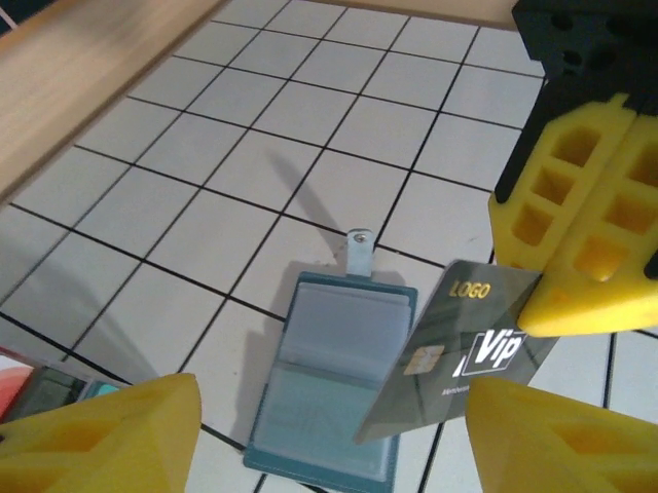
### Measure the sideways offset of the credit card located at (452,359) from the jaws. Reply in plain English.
The side-to-side move that centers the gripper on the credit card located at (452,359) is 0.032 meters right.

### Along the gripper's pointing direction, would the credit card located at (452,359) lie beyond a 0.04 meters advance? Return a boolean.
False

